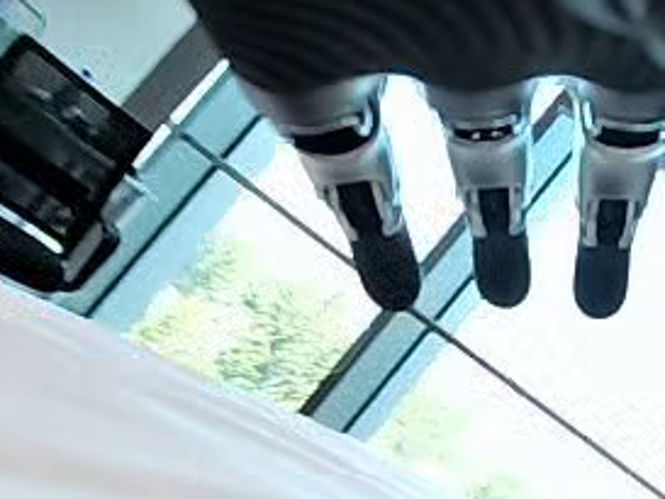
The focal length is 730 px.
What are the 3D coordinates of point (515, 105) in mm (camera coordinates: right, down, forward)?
(39, -31, 160)

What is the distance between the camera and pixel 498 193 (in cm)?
18.8

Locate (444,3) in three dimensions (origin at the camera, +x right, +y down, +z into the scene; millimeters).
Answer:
(14, -30, 98)

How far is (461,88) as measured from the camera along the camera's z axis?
114 mm

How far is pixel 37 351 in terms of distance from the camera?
0.528m

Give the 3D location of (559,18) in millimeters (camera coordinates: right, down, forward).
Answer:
(28, -29, 94)

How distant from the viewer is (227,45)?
12.1 cm

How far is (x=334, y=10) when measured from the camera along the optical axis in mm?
105

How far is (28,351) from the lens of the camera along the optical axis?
20.50 inches

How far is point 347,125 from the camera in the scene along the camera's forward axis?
15.1cm

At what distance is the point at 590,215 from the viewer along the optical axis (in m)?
0.174

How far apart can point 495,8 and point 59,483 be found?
360 mm

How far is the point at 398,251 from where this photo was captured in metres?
0.192
